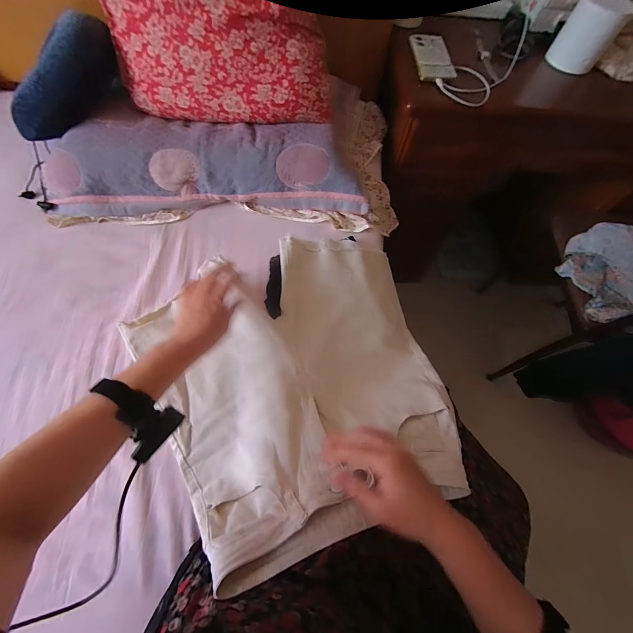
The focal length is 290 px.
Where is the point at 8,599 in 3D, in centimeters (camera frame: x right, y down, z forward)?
(-23.5, 21.6, 22.1)

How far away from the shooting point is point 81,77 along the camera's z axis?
60.4 centimetres

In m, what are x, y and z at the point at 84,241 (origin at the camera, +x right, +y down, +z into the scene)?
(-0.494, -0.159, 0.616)

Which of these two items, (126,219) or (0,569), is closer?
(0,569)

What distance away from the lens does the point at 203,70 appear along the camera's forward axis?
0.579m

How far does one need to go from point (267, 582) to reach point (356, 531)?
0.373 ft

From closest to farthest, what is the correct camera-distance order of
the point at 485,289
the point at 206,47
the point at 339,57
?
the point at 206,47, the point at 339,57, the point at 485,289

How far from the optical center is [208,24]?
21.15 inches

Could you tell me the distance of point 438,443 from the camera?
441mm

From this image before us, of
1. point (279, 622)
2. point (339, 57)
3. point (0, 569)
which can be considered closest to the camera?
point (0, 569)

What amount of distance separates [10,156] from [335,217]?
2.479 feet

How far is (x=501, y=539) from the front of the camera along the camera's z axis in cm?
43.8

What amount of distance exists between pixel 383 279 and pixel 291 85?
43.8cm

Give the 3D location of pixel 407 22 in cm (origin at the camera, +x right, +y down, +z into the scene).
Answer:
(22.6, -73.1, 72.0)

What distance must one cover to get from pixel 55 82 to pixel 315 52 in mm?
517

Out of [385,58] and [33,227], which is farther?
[385,58]

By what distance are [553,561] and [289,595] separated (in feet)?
6.806

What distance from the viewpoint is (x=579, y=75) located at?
2.397 feet

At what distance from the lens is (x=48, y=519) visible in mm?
253

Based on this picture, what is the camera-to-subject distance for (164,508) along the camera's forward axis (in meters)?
0.448

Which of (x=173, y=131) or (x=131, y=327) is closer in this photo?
(x=131, y=327)

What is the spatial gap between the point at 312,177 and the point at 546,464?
1899 millimetres

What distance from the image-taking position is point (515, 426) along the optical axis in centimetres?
165.5
